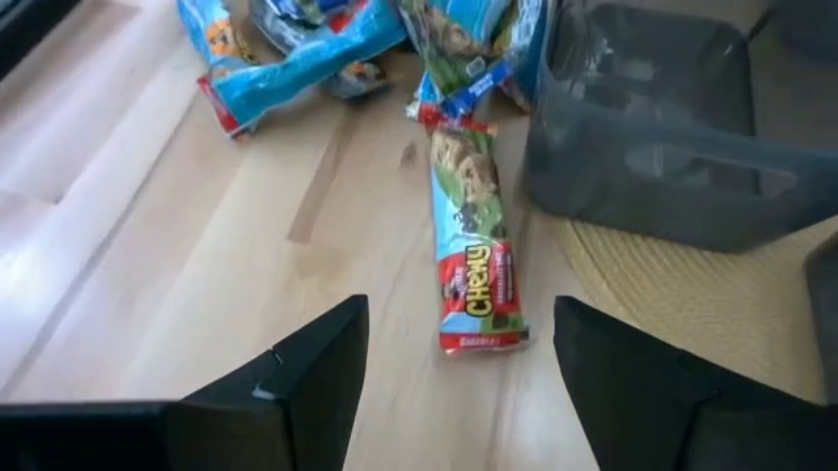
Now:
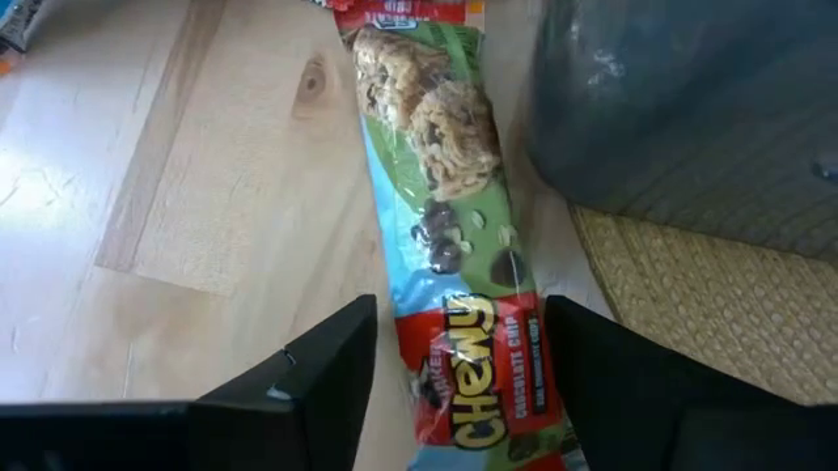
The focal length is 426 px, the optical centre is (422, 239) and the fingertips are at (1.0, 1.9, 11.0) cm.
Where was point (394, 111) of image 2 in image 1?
[450, 163]
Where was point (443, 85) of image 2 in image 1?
[475, 154]
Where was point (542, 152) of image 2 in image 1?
[531, 188]
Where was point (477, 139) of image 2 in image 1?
[489, 177]
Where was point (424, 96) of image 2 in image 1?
[466, 157]
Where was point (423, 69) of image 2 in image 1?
[466, 147]
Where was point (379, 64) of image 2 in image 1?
[445, 142]
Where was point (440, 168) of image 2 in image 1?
[470, 188]
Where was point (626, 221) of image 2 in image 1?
[576, 223]
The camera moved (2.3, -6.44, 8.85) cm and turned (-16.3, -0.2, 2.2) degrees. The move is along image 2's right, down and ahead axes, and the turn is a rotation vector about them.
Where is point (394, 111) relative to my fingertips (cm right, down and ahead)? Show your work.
In image 1: (450, 163)
Lens distortion: small
Corrected for the turn = (450, 163) rotated by (16.3, 0.2, -2.2) degrees = (449, 26)
Shift in y = 26 - 111 = -85 px
Pixels from centre = 26 - 239 = -213 px
Depth = (focal length * move down - pixels from centre * move ahead) / shift = (426 * (-6.44) - (-213) * 8.85) / (-85) = (-2743.44 - (-1885.05)) / (-85) = -858.39 / (-85) = 10.1 cm
Right of the camera = (x - centre x) * depth / focal length = (394 - 422) * 10.1 / 426 = -0.7 cm
Down from the camera = (y - centre y) * depth / focal length = (111 - 239) * 10.1 / 426 = -3.0 cm
Offset = (right, down, depth) - fingertips = (-0.7, -3.0, 10.1) - (1.0, 1.9, 11.0) = (-1.7, -4.9, -0.9) cm
Would the fingertips close on that exact spot? no
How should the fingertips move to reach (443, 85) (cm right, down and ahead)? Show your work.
In image 1: (475, 154)
Lens distortion: small
Corrected for the turn = (475, 154) rotated by (16.3, 0.2, -2.2) degrees = (476, 14)
Shift in y = 14 - 85 = -71 px
Pixels from centre = 14 - 239 = -225 px
Depth = (focal length * move down - pixels from centre * move ahead) / shift = (426 * (-6.44) - (-225) * 8.85) / (-71) = (-2743.44 - (-1991.25)) / (-71) = -752.19 / (-71) = 10.6 cm
Right of the camera = (x - centre x) * depth / focal length = (443 - 422) * 10.6 / 426 = 0.5 cm
Down from the camera = (y - centre y) * depth / focal length = (85 - 239) * 10.6 / 426 = -3.8 cm
Offset = (right, down, depth) - fingertips = (0.5, -3.8, 10.6) - (1.0, 1.9, 11.0) = (-0.5, -5.7, -0.4) cm
Would the fingertips close on that exact spot? no
